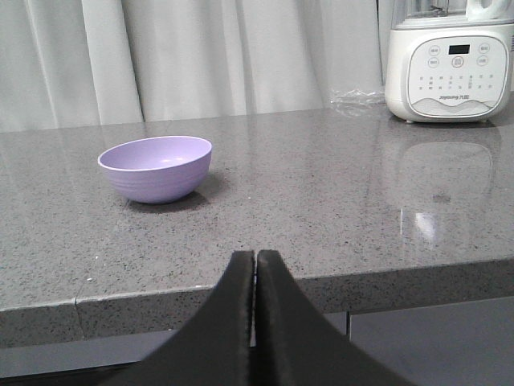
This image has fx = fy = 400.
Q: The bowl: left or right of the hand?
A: left
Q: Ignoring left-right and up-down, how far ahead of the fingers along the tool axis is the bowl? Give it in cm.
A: 29.7 centimeters
